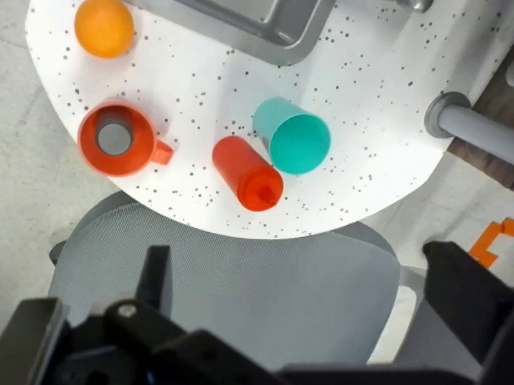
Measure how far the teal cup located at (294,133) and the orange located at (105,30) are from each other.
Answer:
Looks like 0.148 metres.
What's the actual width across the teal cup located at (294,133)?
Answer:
0.045 metres or so.
